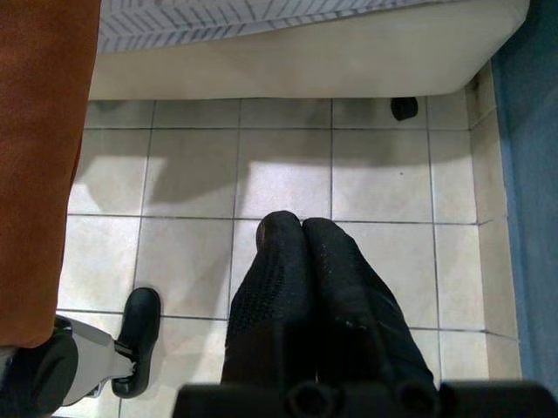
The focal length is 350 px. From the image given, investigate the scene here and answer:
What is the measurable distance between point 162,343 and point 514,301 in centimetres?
60.8

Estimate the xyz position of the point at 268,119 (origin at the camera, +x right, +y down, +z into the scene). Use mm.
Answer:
(-20, -175, 712)

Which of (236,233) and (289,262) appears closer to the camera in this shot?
(289,262)

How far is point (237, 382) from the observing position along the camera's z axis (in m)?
0.062

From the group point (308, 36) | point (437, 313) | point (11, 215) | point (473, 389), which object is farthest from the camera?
point (437, 313)

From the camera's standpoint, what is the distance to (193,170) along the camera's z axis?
0.705 m

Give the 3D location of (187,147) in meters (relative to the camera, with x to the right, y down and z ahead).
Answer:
(-0.189, -0.118, 0.715)

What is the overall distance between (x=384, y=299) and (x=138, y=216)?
697mm

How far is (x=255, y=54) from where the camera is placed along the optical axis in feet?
1.535

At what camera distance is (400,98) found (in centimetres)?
65.8

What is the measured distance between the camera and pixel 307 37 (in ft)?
1.423

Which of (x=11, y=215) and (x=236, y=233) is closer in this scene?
(x=11, y=215)

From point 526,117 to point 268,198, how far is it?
0.446m

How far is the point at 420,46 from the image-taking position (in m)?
0.455

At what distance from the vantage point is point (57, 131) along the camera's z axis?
248 mm

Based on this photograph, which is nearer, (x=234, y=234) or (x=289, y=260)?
(x=289, y=260)

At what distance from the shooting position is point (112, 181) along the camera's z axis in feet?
2.340

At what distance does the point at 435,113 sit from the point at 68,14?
637 mm

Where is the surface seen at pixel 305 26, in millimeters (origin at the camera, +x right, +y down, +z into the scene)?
(32, -214, 415)

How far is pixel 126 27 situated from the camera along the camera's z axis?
0.416 m

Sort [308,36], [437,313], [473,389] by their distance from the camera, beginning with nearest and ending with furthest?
[473,389], [308,36], [437,313]

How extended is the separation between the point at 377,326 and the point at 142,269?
0.681m

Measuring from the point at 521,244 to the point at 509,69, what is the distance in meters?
0.284
